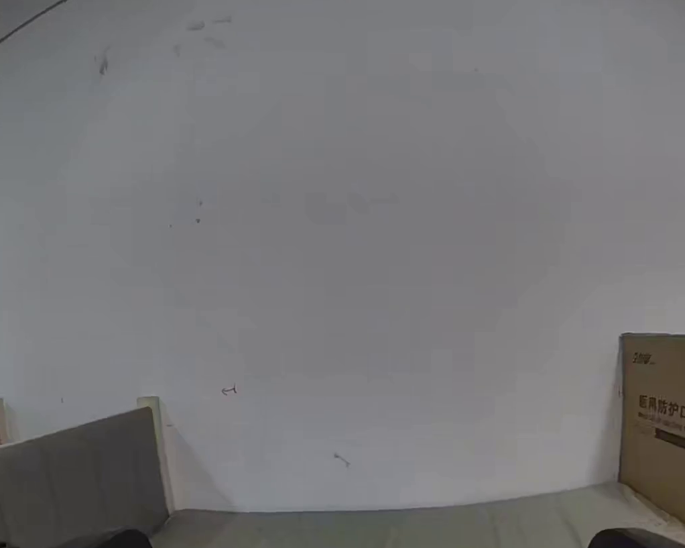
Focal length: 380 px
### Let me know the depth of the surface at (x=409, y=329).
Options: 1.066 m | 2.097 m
1.066 m

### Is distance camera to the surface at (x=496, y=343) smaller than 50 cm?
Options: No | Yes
No

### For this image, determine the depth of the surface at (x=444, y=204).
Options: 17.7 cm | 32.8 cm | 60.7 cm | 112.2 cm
112.2 cm

